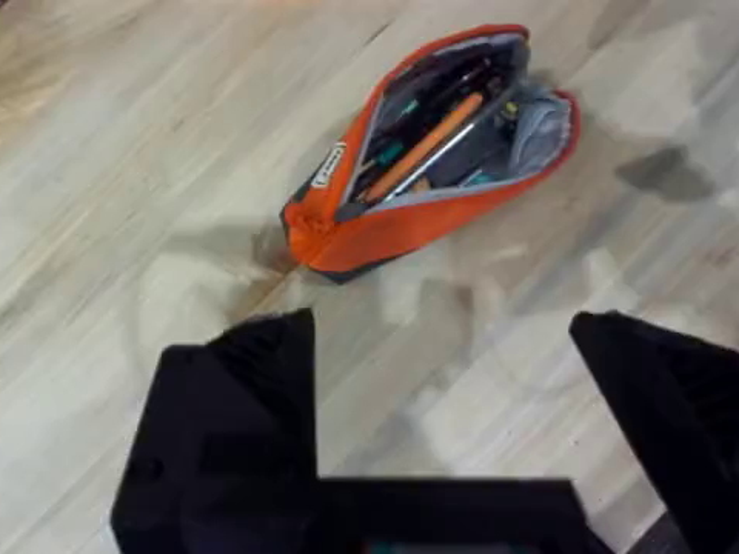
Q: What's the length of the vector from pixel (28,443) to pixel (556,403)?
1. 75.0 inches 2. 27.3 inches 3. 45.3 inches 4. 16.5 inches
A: 4
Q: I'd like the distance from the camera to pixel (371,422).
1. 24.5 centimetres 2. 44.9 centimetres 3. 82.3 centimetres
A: 2
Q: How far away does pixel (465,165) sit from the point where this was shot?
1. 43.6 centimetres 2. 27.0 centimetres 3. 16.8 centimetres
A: 1
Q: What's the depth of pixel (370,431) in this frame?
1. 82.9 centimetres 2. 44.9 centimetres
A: 2
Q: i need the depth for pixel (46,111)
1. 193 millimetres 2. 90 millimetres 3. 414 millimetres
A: 3
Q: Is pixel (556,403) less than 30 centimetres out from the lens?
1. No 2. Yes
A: 1
